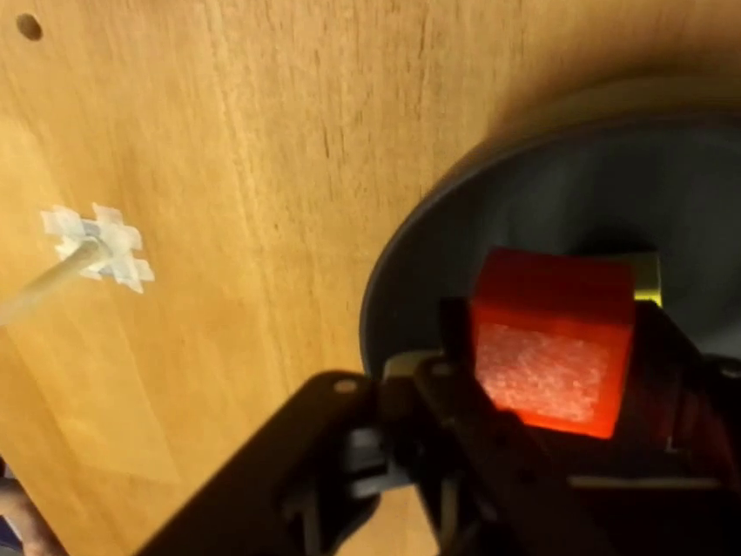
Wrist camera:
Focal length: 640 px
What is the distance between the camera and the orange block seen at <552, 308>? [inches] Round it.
6 inches.

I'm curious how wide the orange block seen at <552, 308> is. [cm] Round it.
3 centimetres.

